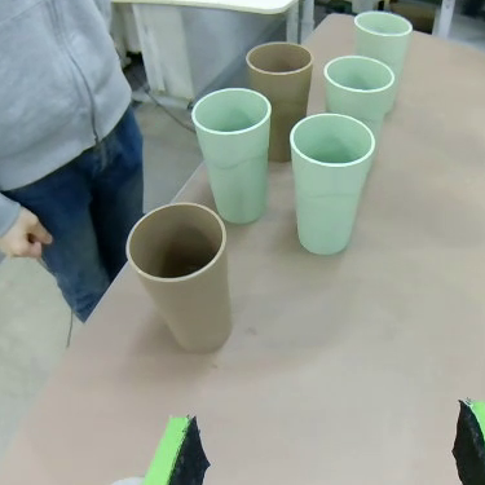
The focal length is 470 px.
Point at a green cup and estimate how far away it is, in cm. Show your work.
Location: (232, 118)
Endpoints: (203, 155), (267, 155)
Size in the image = 267 - 203 = 64 px
True size: about 7.3 cm
Distance from the camera = focal length * true size / size in the image = 470 * 7.3 / 64 = 53.6 cm
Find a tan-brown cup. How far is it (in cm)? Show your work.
Location: (177, 243)
Endpoints: (141, 280), (227, 275)
Size in the image = sqrt((227 - 141)^2 + (280 - 275)^2) = 86 px
True size: about 7.7 cm
Distance from the camera = focal length * true size / size in the image = 470 * 7.7 / 86 = 42.1 cm
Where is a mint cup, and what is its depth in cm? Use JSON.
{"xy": [352, 73], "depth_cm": 58.6}
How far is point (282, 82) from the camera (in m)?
0.559
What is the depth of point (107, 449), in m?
0.449
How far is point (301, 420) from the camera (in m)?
0.470
